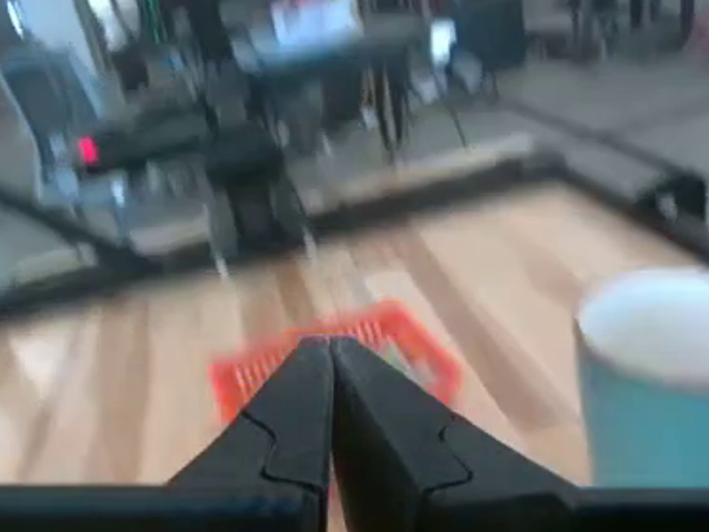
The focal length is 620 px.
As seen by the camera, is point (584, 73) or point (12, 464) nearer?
point (12, 464)

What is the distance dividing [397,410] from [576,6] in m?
4.611

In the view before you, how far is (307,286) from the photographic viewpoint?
0.651 metres

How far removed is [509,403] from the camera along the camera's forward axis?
1.476 ft

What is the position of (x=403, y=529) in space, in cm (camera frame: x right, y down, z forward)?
(0.5, 2.8, 6.7)

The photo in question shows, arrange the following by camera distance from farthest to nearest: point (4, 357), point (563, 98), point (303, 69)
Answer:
1. point (563, 98)
2. point (303, 69)
3. point (4, 357)

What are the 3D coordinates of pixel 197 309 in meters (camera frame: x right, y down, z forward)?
(-0.168, 0.046, 0.645)

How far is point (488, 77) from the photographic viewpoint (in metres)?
4.080

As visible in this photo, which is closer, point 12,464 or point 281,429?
point 281,429

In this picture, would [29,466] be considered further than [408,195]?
No

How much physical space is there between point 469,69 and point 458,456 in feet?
13.398

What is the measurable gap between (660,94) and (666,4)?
2.681 feet

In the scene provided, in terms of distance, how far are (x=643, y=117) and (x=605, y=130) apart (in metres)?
0.240

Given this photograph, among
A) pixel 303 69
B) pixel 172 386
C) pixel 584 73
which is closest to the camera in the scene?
pixel 172 386

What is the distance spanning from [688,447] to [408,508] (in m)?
0.268

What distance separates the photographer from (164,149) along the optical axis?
3.787 ft

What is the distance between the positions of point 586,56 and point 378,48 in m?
3.654

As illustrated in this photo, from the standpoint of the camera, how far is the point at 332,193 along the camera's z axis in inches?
32.94

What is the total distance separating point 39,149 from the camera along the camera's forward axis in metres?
2.495

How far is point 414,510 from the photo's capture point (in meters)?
0.063

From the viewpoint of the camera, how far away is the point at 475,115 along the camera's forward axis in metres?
3.827

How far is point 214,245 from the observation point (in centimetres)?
73.4

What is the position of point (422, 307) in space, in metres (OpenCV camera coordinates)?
(0.059, 0.038, 0.577)
